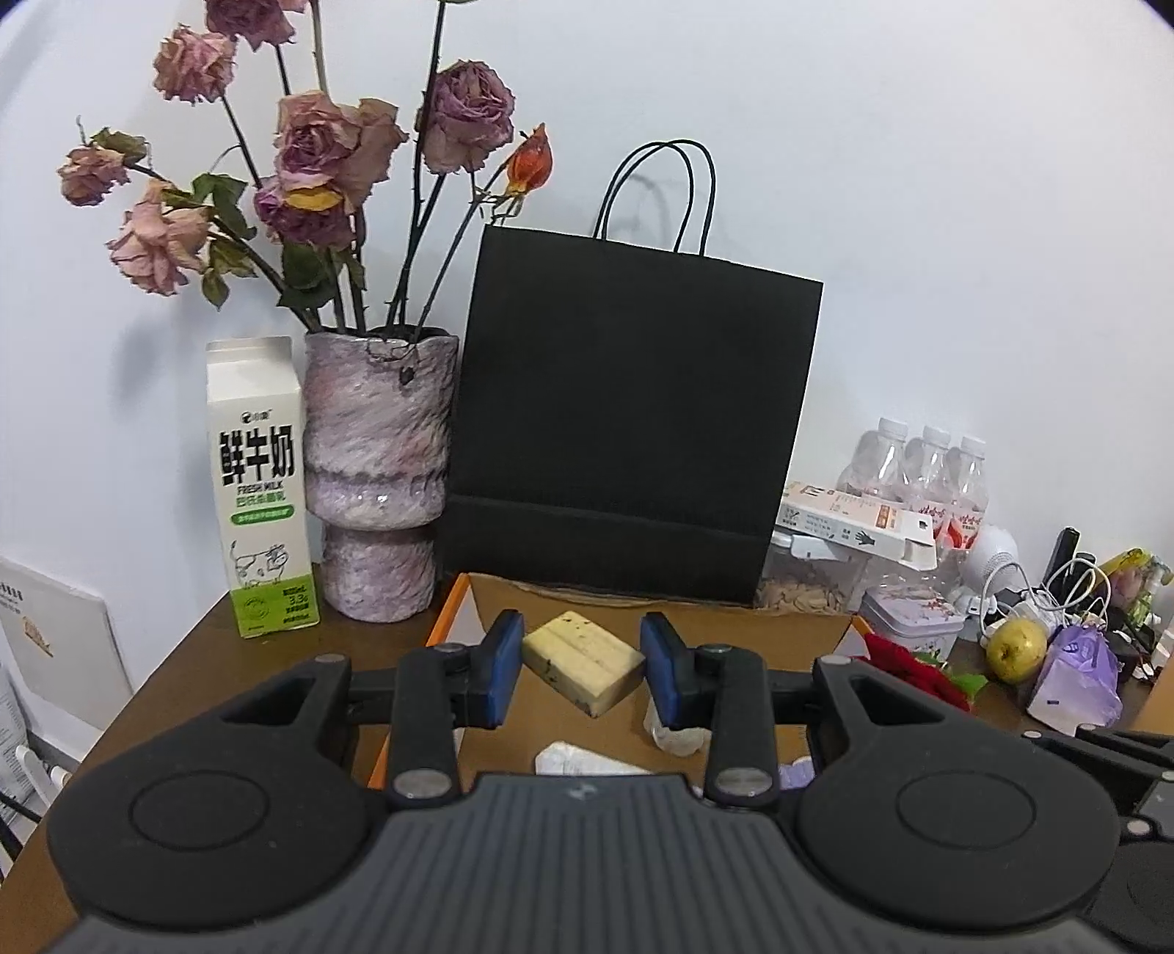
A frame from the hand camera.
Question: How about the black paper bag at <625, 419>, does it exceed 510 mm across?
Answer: no

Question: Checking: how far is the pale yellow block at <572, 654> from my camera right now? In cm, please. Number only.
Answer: 13

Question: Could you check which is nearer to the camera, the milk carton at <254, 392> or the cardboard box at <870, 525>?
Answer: milk carton

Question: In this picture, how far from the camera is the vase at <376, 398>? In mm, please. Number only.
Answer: 368

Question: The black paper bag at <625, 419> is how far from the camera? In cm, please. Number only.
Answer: 39

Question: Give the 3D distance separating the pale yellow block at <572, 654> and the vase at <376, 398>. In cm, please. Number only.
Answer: 30

